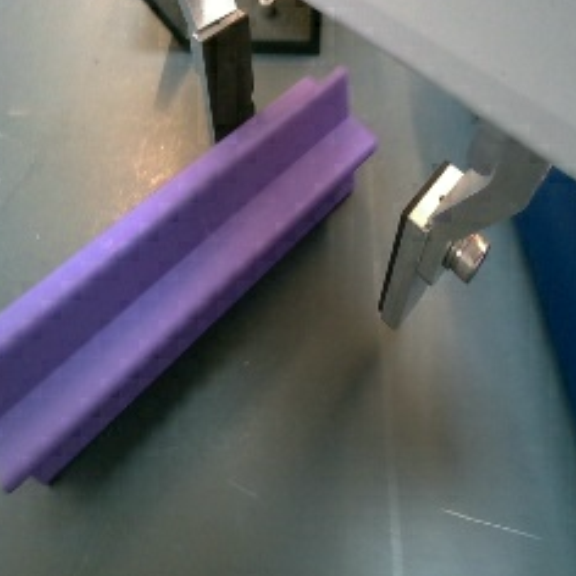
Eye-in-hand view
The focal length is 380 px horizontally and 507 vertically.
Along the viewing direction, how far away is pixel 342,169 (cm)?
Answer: 14.7 cm
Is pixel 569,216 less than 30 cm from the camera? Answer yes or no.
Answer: Yes
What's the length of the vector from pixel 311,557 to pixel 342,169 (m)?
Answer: 0.102 m
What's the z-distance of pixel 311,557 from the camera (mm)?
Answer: 120 mm
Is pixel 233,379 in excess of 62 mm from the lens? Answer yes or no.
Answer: Yes
